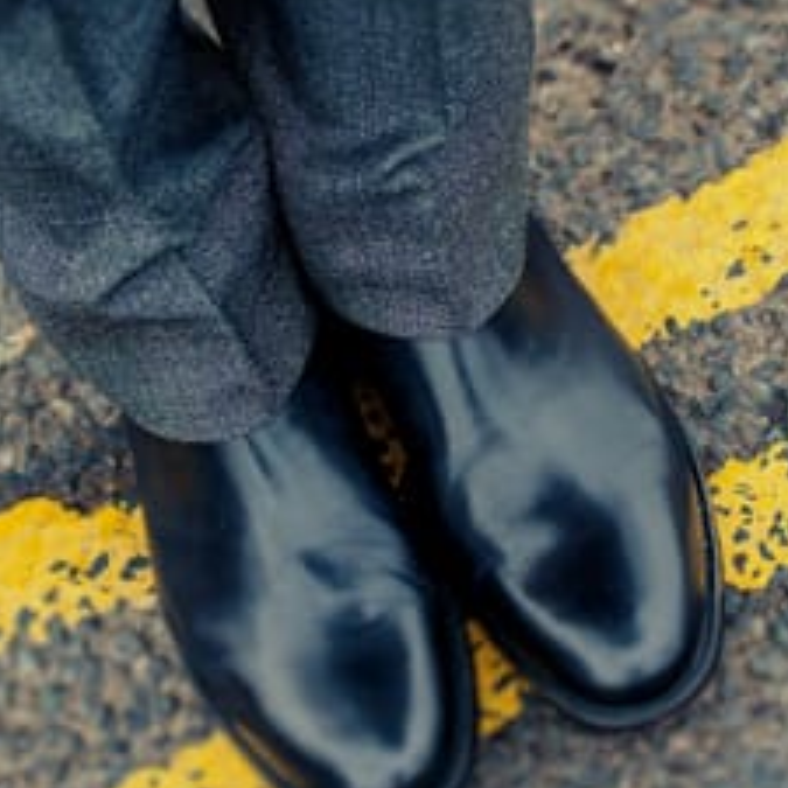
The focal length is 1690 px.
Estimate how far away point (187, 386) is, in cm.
62.9
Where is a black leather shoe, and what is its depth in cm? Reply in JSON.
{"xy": [562, 499], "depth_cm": 66.7}
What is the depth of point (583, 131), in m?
0.817
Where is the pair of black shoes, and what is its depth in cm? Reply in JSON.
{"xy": [460, 537], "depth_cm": 67.5}
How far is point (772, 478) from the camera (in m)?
0.727
